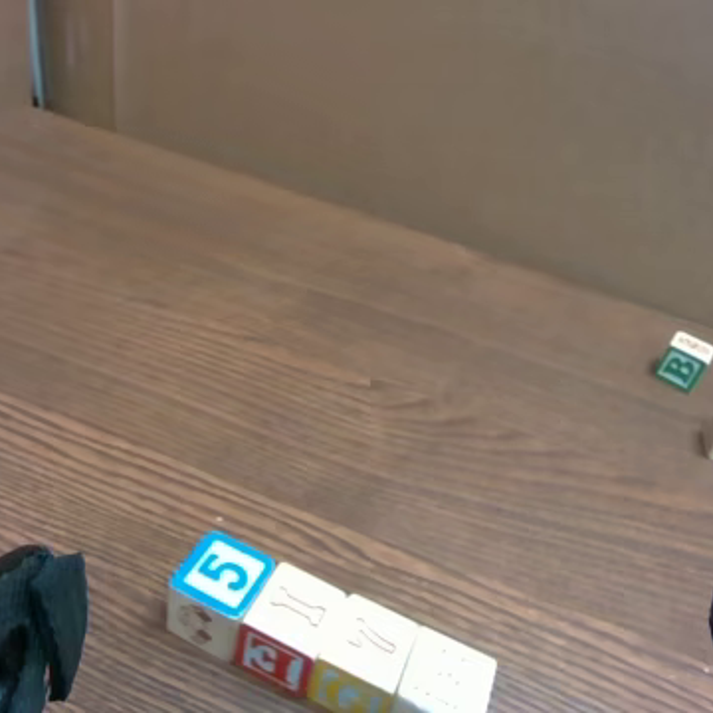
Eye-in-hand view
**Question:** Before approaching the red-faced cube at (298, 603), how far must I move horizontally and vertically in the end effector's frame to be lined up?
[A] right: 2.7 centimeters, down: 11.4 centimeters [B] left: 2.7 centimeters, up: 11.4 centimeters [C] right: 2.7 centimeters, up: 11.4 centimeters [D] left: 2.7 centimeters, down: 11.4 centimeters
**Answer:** D

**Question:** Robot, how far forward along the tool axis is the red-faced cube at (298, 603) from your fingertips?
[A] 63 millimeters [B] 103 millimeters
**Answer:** B

